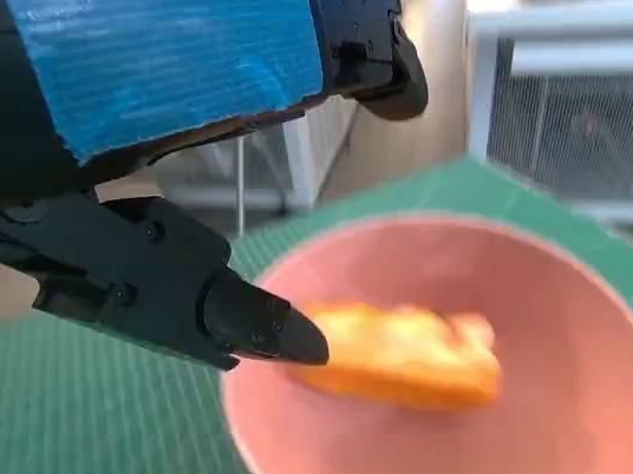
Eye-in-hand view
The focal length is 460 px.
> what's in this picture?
A black gripper with a patch of blue tape reaches over a pink bowl holding a blurry orange item, on a green ribbed surface.
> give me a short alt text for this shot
Gripper above a pink bowl with an orange item
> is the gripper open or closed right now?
The gripper is open, with a clear gap between its two black fingers.
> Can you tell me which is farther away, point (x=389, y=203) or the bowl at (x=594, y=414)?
point (x=389, y=203)
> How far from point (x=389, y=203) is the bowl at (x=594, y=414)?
approximately 12 inches
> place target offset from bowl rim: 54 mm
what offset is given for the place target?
54 mm
